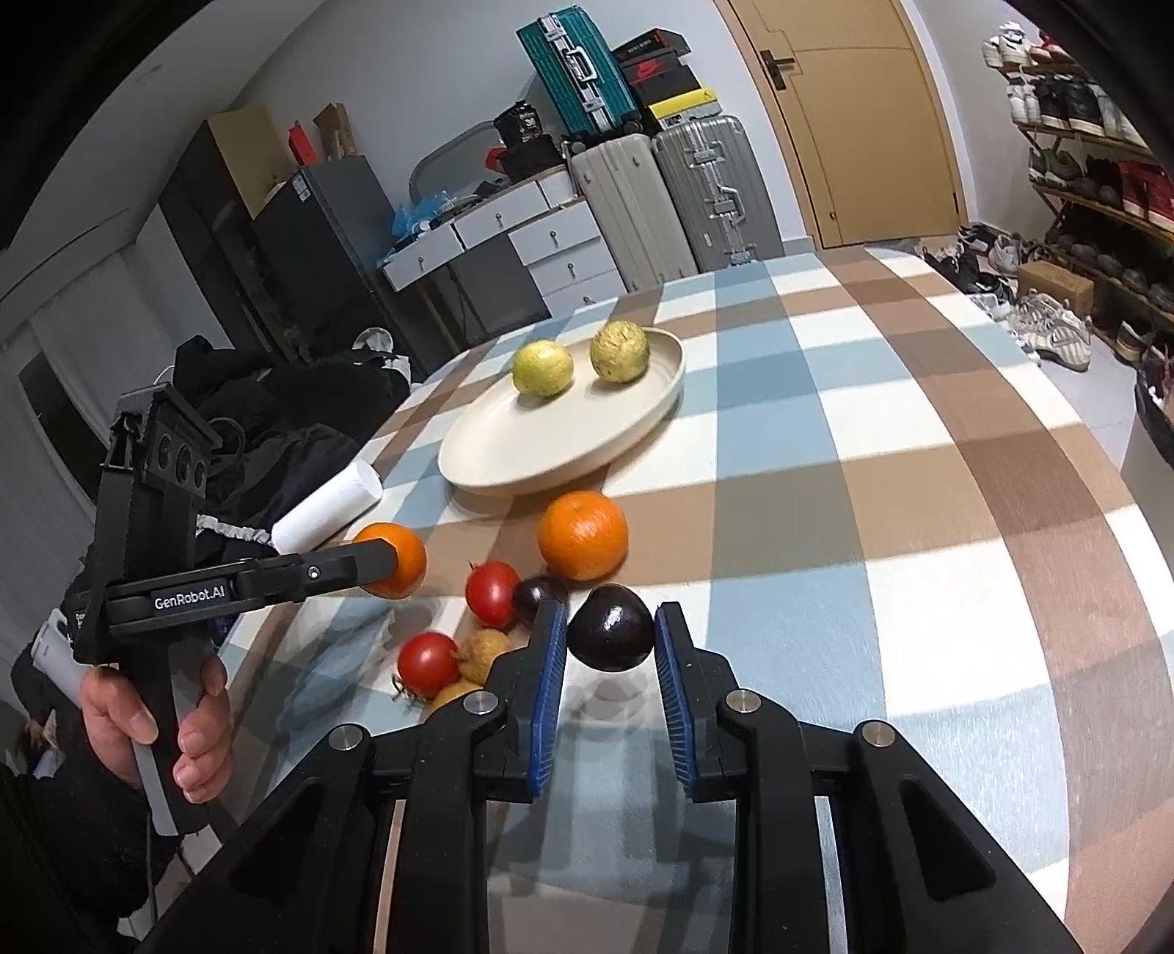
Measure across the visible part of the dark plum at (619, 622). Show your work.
Real size: about 2.4 cm
Edge pixels: (589, 666), (638, 597)
Apparent size = sqrt((638 - 589)^2 + (666 - 597)^2) = 85 px
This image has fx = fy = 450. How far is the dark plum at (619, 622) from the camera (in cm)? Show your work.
Depth = focal length * real size / apparent size = 450 * 2.4 / 85 = 12.7 cm
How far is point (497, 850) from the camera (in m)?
0.127
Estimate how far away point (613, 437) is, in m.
0.246
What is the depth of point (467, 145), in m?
1.568
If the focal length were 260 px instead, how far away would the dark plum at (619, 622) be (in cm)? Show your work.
Depth = focal length * real size / apparent size = 260 * 2.4 / 85 = 7.3 cm
